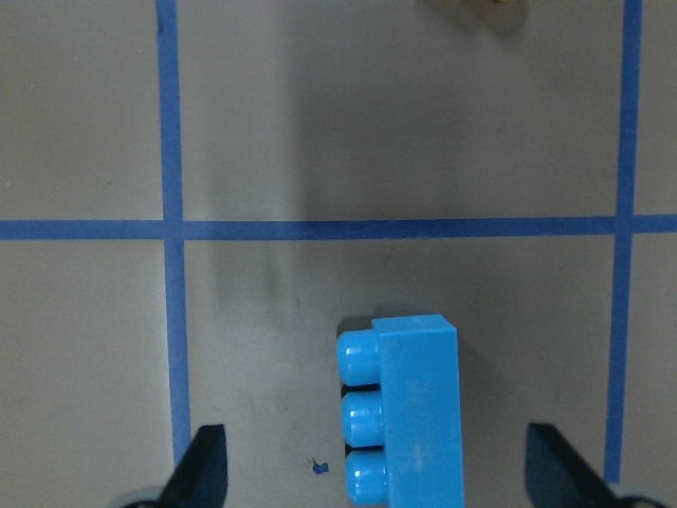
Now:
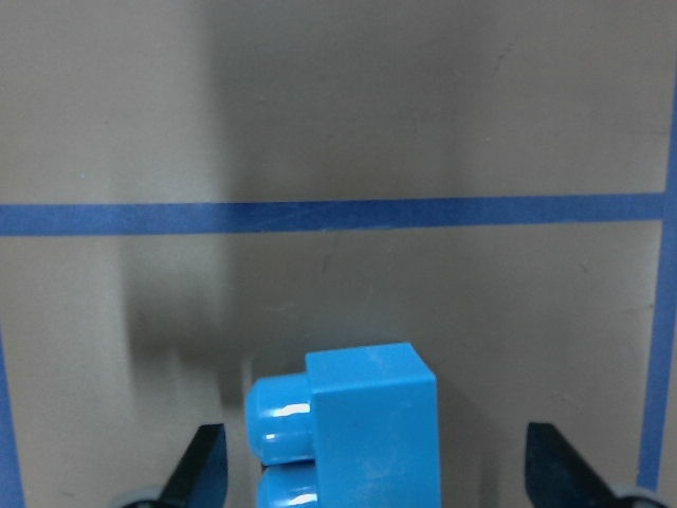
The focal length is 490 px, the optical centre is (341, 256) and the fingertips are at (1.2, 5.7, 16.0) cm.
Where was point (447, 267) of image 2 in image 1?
[466, 264]
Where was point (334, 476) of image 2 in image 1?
[392, 392]
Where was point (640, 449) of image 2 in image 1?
[607, 397]
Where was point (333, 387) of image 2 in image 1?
[392, 333]
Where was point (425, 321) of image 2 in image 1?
[452, 300]
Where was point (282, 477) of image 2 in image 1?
[359, 397]
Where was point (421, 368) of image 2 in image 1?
[447, 325]
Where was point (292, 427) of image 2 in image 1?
[365, 359]
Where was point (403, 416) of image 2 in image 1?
[436, 353]
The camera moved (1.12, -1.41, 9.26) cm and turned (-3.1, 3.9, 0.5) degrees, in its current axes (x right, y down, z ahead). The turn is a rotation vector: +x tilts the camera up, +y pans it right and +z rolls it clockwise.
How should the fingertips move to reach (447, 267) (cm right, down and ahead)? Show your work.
Same point in image 1: (466, 264)
Lens distortion: small
Corrected for the turn = (466, 264) rotated by (3.1, -3.9, -0.5) degrees = (431, 237)
Disparity in y = 237 - 267 = -30 px
Pixels from centre = 237 - 256 = -19 px
Depth = (focal length * move down - pixels from centre * move ahead) / disparity = (490 * (-1.41) - (-19) * 9.26) / (-30) = (-690.9 - (-175.94)) / (-30) = -514.96 / (-30) = 17.2 cm
Right of the camera = (x - centre x) * depth / focal length = (447 - 341) * 17.2 / 490 = 3.7 cm
Down from the camera = (y - centre y) * depth / focal length = (267 - 256) * 17.2 / 490 = 0.4 cm
Offset = (right, down, depth) - fingertips = (3.7, 0.4, 17.2) - (1.2, 5.7, 16.0) = (2.5, -5.3, 1.2) cm
If I closed now, would that point be between the fingertips? no
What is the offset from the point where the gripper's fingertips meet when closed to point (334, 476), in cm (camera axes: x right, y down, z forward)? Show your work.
Same point in image 1: (392, 392)
Lens distortion: small
Corrected for the turn = (392, 392) rotated by (3.1, -3.9, -0.5) degrees = (359, 363)
Disparity in y = 363 - 476 = -113 px
Pixels from centre = 363 - 256 = 107 px
Depth = (focal length * move down - pixels from centre * move ahead) / disparity = (490 * (-1.41) - 107 * 9.26) / (-113) = (-690.9 - 990.82) / (-113) = -1681.72 / (-113) = 14.9 cm
Right of the camera = (x - centre x) * depth / focal length = (334 - 341) * 14.9 / 490 = -0.2 cm
Down from the camera = (y - centre y) * depth / focal length = (476 - 256) * 14.9 / 490 = 6.7 cm
Offset = (right, down, depth) - fingertips = (-0.2, 6.7, 14.9) - (1.2, 5.7, 16.0) = (-1.4, 1.0, -1.1) cm
If I closed now, would that point be between the fingertips? yes
